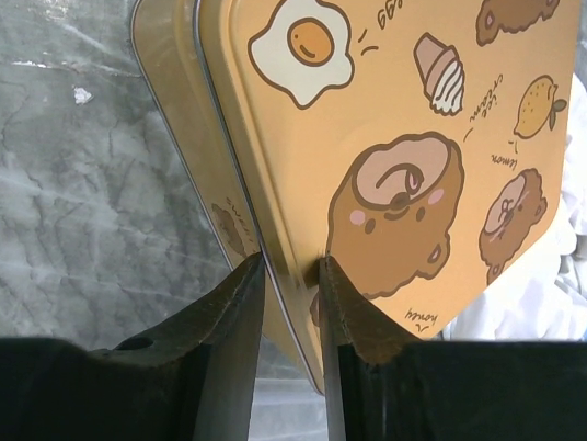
Prompt: How far does the camera sit from the spot at (311, 119)? Answer in inches.
Response: Depth: 5.0 in.

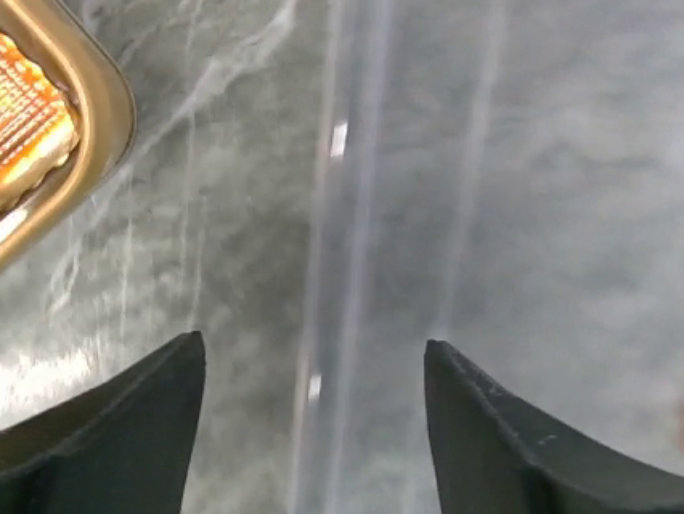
Prompt: How far does the camera sit from the spot at (0, 44)? Answer in inches.
Response: Depth: 5.8 in.

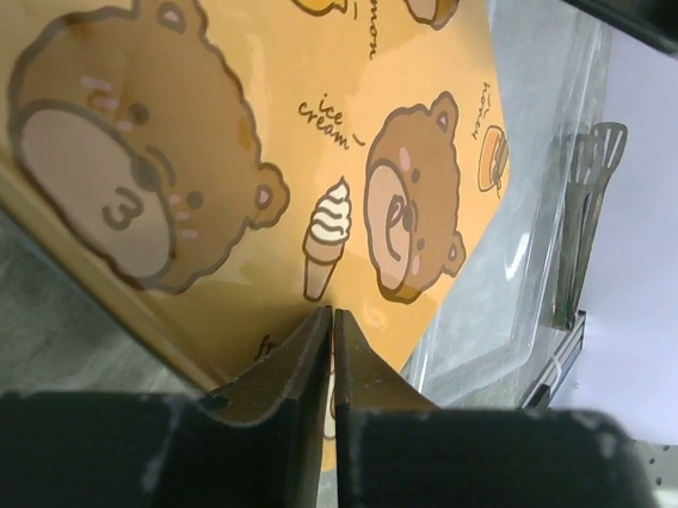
Prompt: How far does the camera sit from the spot at (492, 130)? Answer in inches.
Response: Depth: 8.7 in.

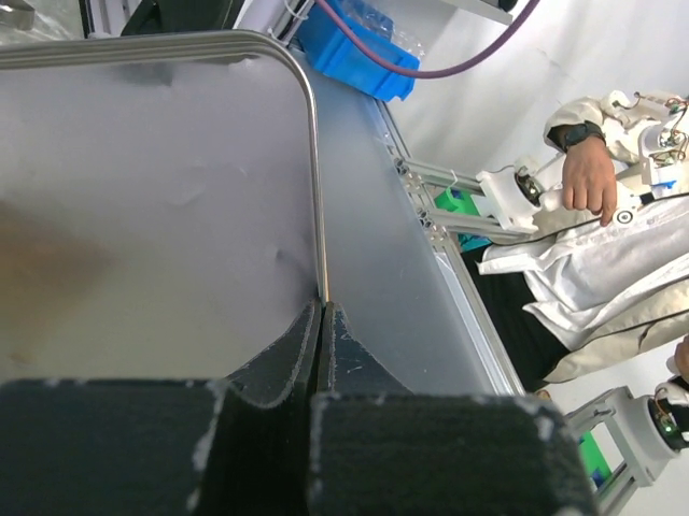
Prompt: How far does the camera sit from the spot at (367, 86)? Answer in inches.
Response: Depth: 33.9 in.

